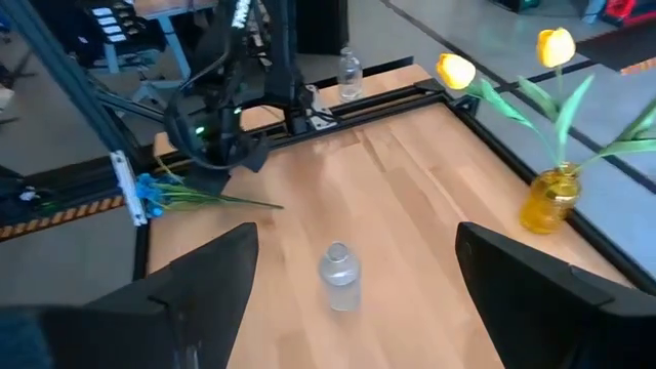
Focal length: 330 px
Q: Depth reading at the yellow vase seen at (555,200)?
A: 50.8cm
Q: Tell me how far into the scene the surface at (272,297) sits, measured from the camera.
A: 53.6cm
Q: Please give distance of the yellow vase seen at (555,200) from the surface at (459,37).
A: 280.5cm
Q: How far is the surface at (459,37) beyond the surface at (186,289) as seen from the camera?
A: 280.4cm
